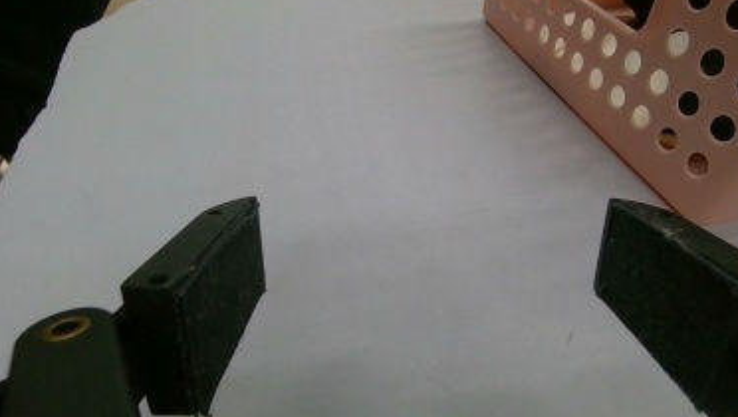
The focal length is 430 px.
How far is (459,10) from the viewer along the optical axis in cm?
29.4

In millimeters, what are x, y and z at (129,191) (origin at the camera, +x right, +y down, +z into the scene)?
(-92, -7, 170)

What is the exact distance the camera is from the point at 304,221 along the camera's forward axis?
16.1cm

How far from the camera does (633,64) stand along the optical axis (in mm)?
171

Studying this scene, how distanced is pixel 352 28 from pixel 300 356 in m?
0.216

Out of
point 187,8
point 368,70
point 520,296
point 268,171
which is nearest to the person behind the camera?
point 520,296

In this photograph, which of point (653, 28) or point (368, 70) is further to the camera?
point (368, 70)

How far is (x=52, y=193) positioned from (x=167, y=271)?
13.8cm

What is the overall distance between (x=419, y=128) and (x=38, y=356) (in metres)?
0.171

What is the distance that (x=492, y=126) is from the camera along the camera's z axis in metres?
0.203

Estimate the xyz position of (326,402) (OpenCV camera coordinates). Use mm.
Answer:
(-12, 53, 117)

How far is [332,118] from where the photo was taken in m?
0.206

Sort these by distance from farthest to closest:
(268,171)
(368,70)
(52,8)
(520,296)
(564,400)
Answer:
(52,8), (368,70), (268,171), (520,296), (564,400)

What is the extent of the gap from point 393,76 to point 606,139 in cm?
11.1

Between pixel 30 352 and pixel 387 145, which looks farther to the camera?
pixel 387 145

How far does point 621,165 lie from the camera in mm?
184

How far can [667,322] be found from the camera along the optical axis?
0.248 feet

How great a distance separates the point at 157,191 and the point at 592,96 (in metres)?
0.194

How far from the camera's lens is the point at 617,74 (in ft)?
0.590

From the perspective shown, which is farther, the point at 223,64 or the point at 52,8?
the point at 52,8

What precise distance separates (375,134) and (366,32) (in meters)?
0.104

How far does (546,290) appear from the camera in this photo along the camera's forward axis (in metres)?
0.141

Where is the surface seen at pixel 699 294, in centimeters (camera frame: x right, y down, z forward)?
(5.5, 1.4, 6.9)
